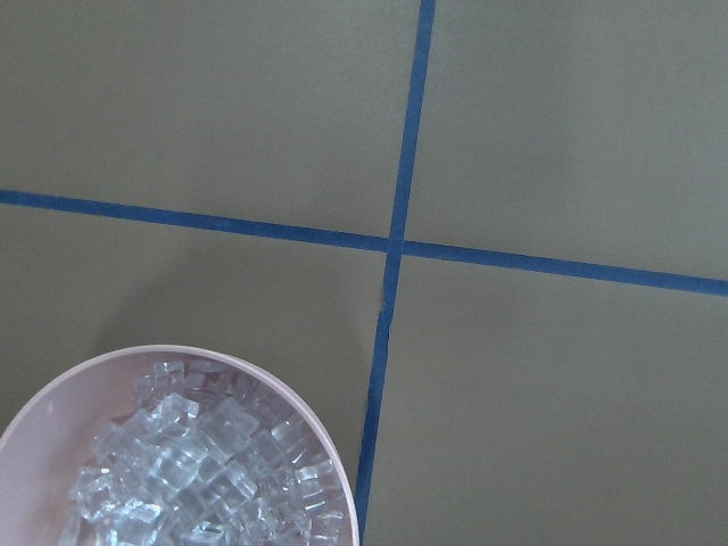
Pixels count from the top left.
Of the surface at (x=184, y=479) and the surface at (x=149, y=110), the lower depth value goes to the surface at (x=184, y=479).
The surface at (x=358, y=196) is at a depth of thirty-six centimetres.
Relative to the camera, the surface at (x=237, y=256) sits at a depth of thirty-seven centimetres.
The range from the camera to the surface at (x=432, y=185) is thirty-six centimetres.
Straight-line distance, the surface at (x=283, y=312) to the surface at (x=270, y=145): twelve centimetres.
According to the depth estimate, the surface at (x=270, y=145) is thirty-seven centimetres from the camera.
